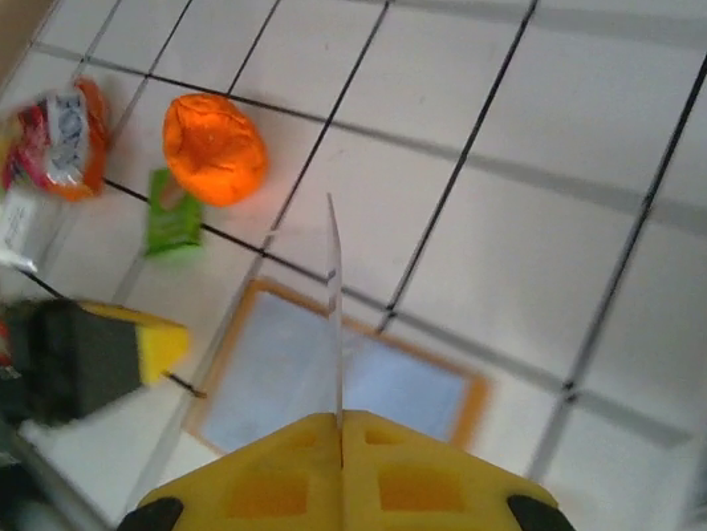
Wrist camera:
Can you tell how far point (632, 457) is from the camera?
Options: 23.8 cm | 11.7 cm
23.8 cm
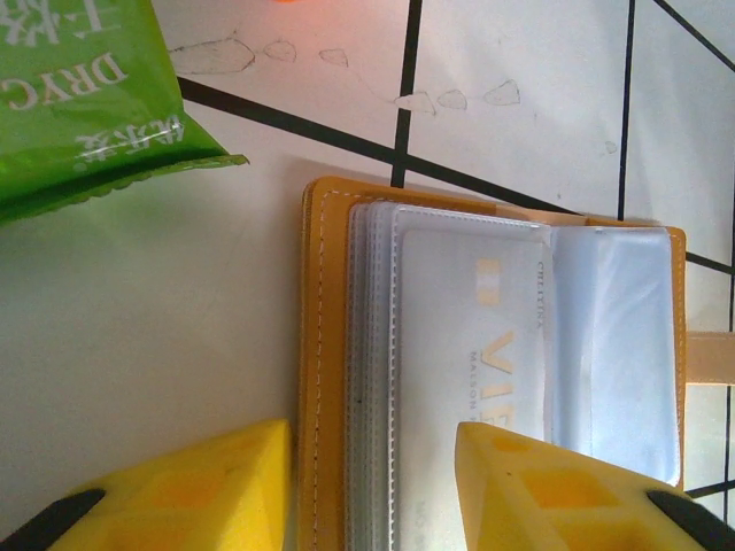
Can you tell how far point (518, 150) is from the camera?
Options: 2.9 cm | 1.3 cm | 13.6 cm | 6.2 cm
13.6 cm
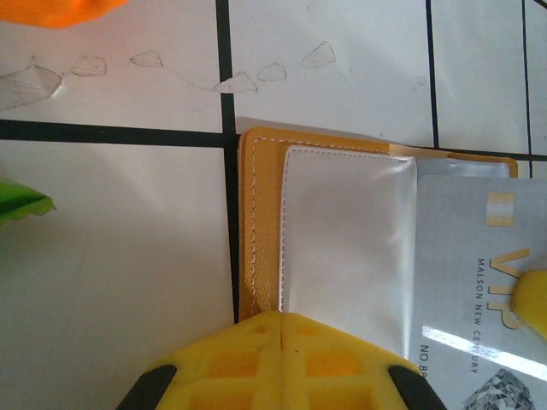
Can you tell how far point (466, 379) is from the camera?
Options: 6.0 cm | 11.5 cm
11.5 cm
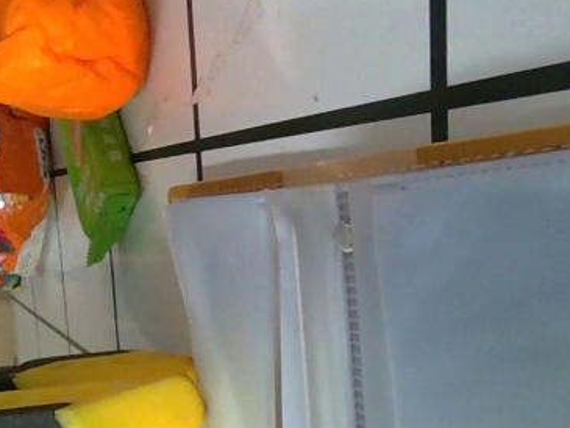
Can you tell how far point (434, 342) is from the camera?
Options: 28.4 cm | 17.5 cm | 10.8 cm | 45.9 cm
10.8 cm
